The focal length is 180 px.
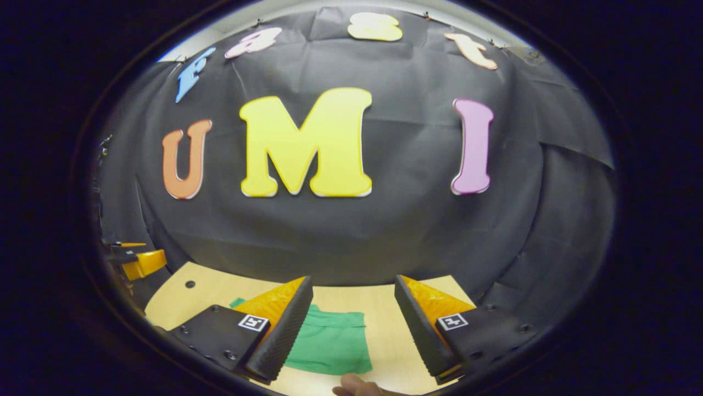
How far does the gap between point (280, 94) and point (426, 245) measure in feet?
2.08

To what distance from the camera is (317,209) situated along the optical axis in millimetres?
436

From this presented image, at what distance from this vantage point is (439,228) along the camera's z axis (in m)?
0.46

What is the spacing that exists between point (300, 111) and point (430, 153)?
1.122ft

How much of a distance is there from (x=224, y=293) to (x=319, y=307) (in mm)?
353

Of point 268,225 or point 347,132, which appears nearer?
point 347,132

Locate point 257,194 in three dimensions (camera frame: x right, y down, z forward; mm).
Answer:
(-254, -25, 423)

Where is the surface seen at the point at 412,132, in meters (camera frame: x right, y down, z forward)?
(0.146, -0.195, 0.378)

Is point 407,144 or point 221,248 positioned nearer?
point 407,144

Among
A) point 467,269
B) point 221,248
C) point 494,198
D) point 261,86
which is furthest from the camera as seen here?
point 467,269

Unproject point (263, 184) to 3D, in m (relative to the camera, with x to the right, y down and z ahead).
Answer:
(-0.231, -0.055, 0.415)

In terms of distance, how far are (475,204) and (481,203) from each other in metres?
0.02

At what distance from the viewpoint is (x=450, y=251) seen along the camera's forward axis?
0.49 m

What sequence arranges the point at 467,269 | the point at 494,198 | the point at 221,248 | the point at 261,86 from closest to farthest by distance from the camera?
1. the point at 261,86
2. the point at 494,198
3. the point at 221,248
4. the point at 467,269

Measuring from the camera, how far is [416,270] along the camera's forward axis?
52.6 centimetres

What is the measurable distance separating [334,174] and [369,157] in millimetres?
95

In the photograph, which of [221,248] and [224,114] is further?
[221,248]

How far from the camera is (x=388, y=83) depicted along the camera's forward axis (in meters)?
0.34

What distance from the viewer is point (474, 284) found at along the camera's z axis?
0.56 m

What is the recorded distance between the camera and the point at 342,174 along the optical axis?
0.41 meters

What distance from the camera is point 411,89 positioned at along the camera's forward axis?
0.34 m

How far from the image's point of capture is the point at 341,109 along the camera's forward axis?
0.37 metres

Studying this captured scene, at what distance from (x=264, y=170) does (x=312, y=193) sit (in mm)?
148
